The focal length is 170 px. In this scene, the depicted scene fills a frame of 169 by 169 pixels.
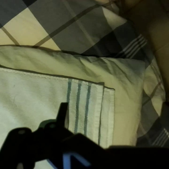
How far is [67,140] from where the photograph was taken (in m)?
0.094

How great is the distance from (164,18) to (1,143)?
3.266ft

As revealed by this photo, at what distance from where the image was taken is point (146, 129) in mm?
499

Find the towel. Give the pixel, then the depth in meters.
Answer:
(14, 101), 0.415 meters

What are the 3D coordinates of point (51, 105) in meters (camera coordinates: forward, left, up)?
(0.409, 0.079, -0.050)

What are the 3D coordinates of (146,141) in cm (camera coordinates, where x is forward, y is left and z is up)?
(50.2, -18.0, -16.7)

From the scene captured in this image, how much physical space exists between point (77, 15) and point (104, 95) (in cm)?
20.2

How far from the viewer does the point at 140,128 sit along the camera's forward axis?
49.0cm

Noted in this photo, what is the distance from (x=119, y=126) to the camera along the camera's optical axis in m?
0.412

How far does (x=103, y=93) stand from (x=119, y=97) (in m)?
0.042

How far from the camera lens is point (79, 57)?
406mm

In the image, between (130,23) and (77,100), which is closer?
(77,100)

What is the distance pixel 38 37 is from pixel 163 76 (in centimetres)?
93.3

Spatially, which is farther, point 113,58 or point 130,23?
point 130,23

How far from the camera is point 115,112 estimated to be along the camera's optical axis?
0.403 meters

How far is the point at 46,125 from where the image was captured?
0.115m

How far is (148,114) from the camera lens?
19.69 inches
